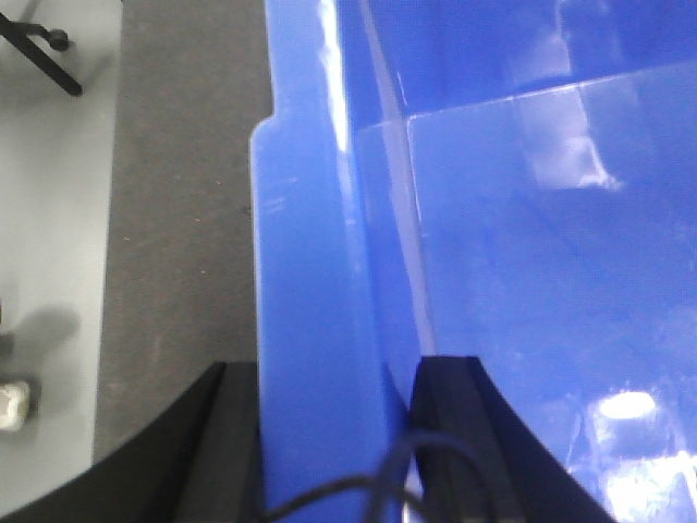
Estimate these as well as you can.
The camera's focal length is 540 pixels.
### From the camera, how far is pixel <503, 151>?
Roughly 0.294 meters.

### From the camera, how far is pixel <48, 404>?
Roughly 1.154 meters.

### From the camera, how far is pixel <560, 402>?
Roughly 0.249 meters.

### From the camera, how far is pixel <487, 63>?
Roughly 0.274 meters.

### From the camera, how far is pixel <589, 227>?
Roughly 0.274 meters.

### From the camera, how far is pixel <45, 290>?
Roughly 1.238 meters.

